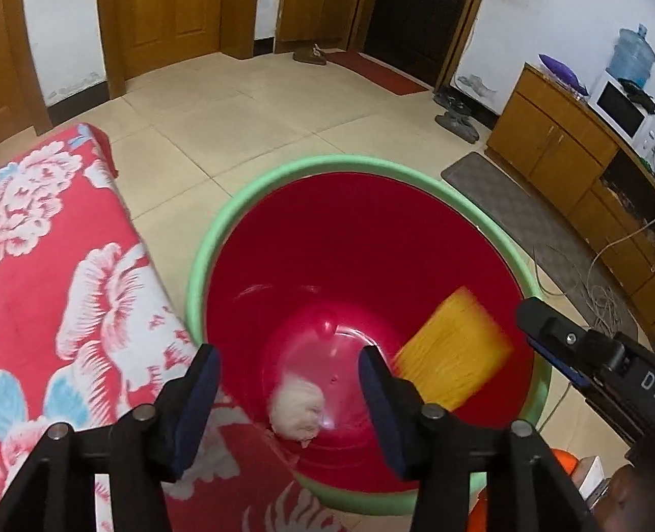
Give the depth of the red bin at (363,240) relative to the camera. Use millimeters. 294 millimeters
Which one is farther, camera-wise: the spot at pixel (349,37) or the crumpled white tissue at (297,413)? the spot at pixel (349,37)
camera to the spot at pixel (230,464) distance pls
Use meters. 0.101 meters
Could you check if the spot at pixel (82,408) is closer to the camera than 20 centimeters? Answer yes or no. yes
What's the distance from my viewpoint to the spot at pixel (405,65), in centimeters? 205.7 centimeters
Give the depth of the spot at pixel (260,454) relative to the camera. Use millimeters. 106 millimeters
